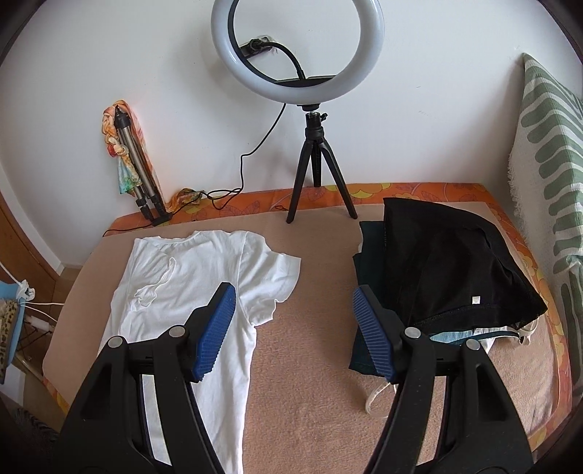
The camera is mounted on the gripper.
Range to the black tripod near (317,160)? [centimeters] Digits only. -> 42.7
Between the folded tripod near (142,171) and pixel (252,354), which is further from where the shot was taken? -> folded tripod near (142,171)
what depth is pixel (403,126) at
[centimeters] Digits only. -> 40.8
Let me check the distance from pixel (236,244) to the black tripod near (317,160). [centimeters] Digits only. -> 22.4
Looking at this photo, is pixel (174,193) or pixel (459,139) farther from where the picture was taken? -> pixel (174,193)
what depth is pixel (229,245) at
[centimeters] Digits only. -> 40.6
